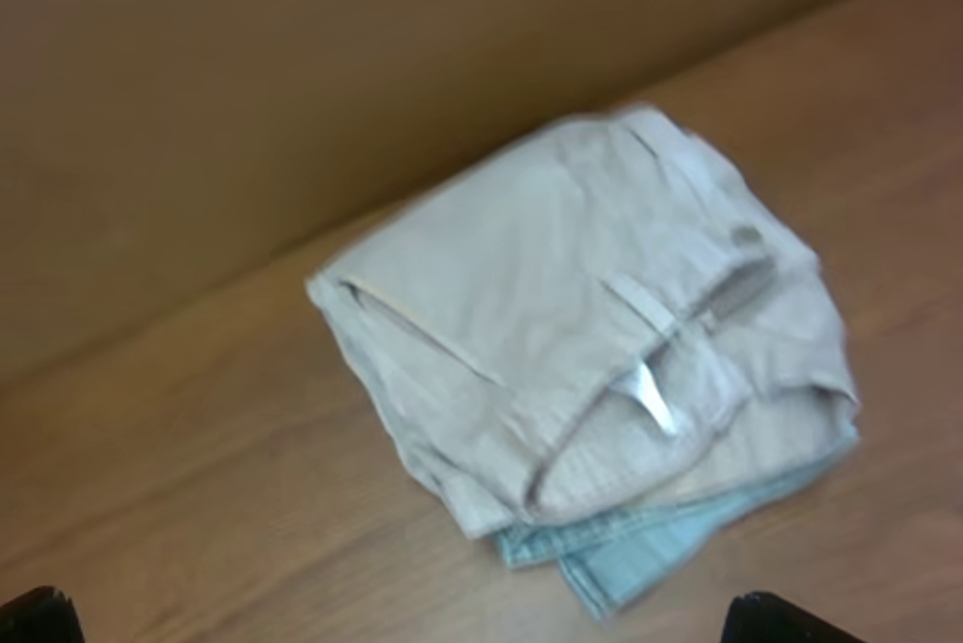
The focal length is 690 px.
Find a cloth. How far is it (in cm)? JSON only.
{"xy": [582, 315], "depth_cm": 41.5}
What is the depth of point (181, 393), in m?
0.574
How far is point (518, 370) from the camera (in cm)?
41.3
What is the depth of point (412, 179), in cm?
57.2
